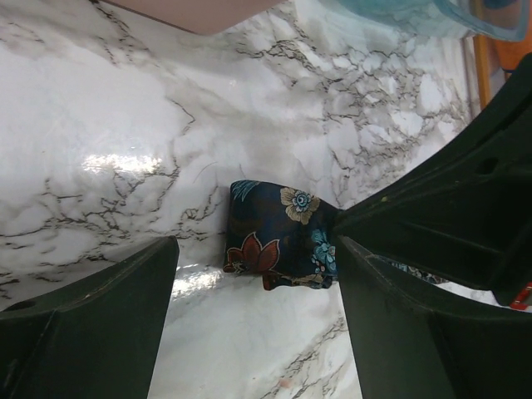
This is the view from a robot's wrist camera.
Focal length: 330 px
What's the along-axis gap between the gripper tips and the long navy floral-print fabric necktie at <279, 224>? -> ~0.5in
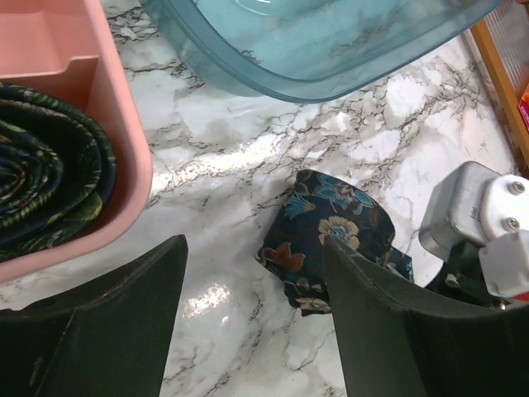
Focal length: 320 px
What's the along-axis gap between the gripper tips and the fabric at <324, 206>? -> ~2.0in
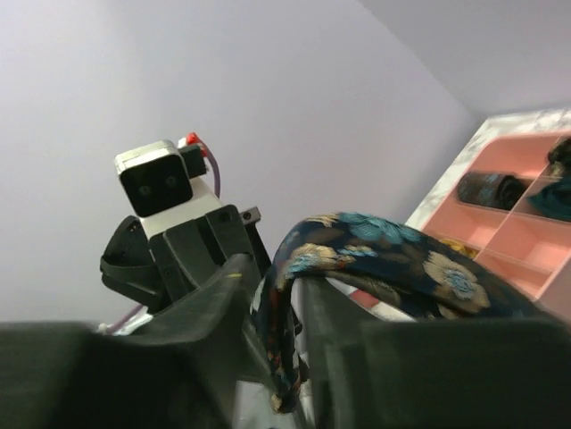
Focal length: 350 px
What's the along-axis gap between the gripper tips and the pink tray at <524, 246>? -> ~7.2in
